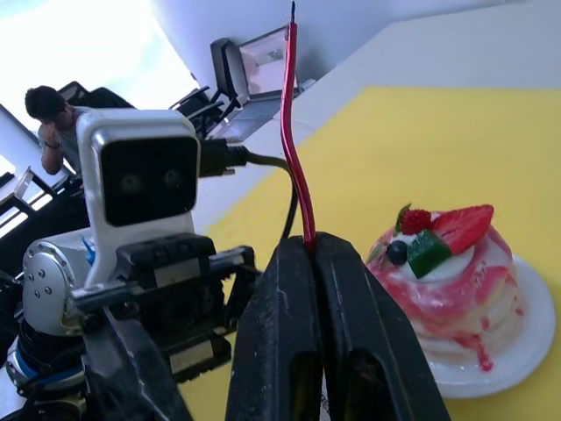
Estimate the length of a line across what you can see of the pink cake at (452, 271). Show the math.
Actual size ≈ 9.6 cm
Opposite edges: (412, 210), (503, 347)
Size in pixels = √((503 − 412)² + (347 − 210)²) = 164 px
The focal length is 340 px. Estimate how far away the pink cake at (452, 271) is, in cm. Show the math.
Distance from the camera = focal length × actual size / size in pixels = 340 × 9.6 / 164 = 19.9 cm
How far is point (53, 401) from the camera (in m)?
0.255
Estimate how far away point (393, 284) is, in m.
0.211
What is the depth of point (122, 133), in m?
0.133
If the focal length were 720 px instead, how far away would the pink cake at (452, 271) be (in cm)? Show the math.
Distance from the camera = focal length × actual size / size in pixels = 720 × 9.6 / 164 = 42.1 cm
